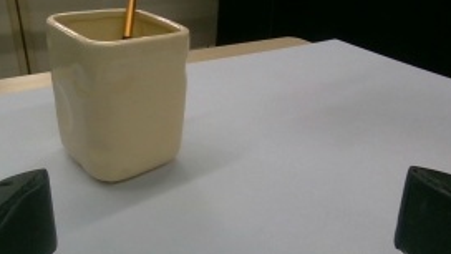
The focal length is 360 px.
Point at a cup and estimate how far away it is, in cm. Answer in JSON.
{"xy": [120, 78], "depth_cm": 22.8}
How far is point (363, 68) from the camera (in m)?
0.557
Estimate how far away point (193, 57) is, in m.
0.601
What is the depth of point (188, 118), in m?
0.379
